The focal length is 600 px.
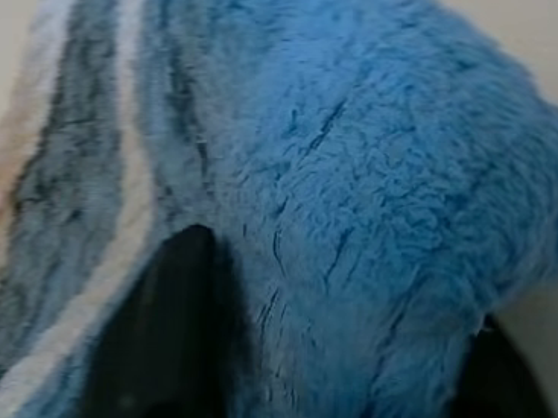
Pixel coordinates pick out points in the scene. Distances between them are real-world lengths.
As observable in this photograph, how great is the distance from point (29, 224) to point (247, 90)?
0.166 ft

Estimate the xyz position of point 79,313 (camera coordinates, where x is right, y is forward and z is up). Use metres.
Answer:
(-0.036, 0.107, -0.019)

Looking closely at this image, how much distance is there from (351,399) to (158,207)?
0.051 m

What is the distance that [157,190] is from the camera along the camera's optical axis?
0.378ft

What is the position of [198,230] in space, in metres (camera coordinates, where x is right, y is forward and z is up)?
(-0.014, 0.105, -0.004)

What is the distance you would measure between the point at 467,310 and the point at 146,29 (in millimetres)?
82

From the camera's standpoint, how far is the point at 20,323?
110mm

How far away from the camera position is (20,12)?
14.5 cm

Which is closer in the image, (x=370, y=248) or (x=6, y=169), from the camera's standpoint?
(x=370, y=248)

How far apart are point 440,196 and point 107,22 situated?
7.9 centimetres

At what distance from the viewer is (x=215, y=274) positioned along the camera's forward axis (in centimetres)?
10.3

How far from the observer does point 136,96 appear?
120mm

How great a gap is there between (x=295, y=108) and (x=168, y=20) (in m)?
0.037

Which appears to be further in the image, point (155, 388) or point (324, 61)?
point (324, 61)

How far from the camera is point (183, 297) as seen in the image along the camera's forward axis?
0.300 ft

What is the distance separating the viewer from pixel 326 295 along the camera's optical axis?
0.092 meters

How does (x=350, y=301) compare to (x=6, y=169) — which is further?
(x=6, y=169)

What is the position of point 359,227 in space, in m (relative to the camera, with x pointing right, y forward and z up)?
(0.012, 0.092, -0.003)

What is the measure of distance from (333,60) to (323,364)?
1.98 inches

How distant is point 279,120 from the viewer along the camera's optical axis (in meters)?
0.104

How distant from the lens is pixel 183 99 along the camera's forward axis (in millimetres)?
117
